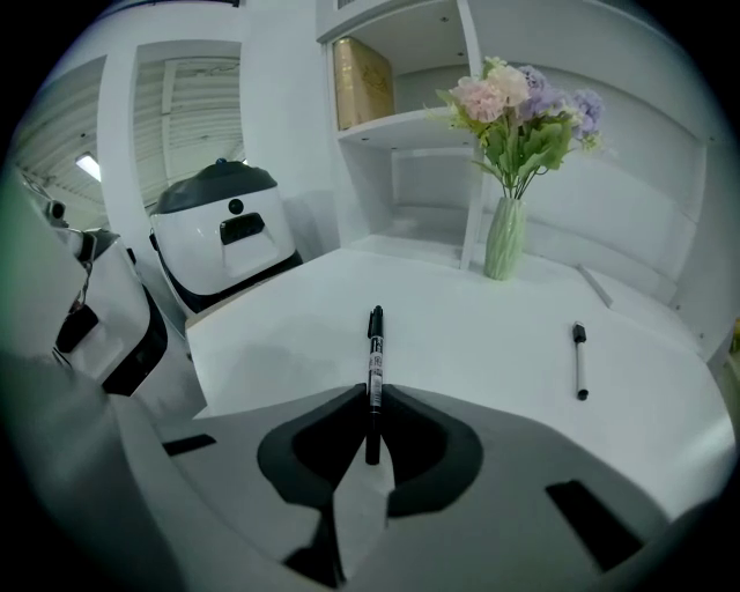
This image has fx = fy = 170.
closer: the point at (x=260, y=177) or the point at (x=445, y=174)	the point at (x=445, y=174)
deeper object, the point at (x=380, y=231) vs the point at (x=422, y=297)	the point at (x=380, y=231)
distance from camera to the point at (x=353, y=158)	13.2 inches
